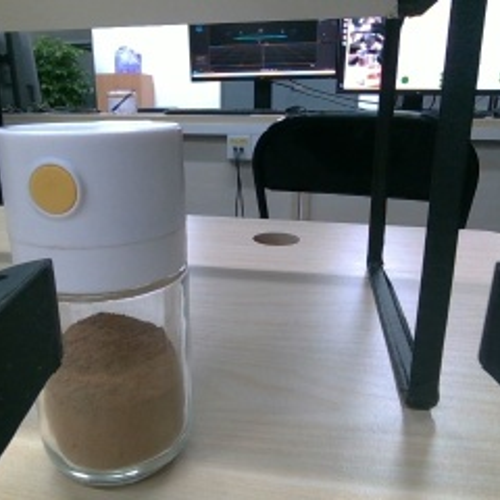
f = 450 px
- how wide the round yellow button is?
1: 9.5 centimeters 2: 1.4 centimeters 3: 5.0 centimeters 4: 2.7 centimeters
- 2
